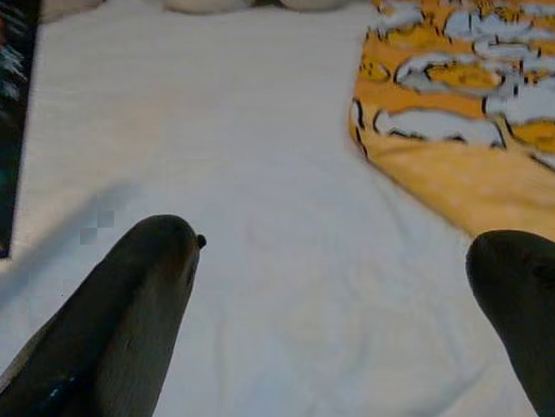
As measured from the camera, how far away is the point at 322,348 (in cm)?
26.7

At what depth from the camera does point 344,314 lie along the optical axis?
0.933 feet

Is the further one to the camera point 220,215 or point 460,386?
point 220,215

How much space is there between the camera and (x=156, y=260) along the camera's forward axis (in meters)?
0.08

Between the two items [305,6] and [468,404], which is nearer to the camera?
[468,404]

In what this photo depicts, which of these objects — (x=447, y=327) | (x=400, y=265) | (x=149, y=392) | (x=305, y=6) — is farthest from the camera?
(x=305, y=6)

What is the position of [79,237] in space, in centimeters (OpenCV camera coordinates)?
(-16.2, 2.4, 36.3)

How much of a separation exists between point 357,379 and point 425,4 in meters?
1.00

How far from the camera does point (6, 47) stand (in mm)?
283

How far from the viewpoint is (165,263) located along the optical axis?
0.08m

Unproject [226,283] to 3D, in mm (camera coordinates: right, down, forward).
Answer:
(-36, 54, 314)

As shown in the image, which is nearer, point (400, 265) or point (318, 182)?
point (400, 265)

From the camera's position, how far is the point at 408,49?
72.8 centimetres

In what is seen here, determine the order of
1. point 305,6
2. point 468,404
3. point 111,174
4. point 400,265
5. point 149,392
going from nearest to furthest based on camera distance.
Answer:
point 149,392, point 468,404, point 400,265, point 111,174, point 305,6

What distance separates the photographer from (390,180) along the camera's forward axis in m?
0.41

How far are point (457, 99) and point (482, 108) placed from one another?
3.7cm

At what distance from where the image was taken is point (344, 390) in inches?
9.68

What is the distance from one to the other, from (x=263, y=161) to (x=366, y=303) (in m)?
0.21

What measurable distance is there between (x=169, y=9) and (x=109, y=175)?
82.7 centimetres

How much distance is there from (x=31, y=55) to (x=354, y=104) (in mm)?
352

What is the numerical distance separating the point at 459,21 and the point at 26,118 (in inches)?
32.55

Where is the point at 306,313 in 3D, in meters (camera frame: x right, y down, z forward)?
(0.020, 0.070, 0.288)

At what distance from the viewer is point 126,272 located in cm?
7.4
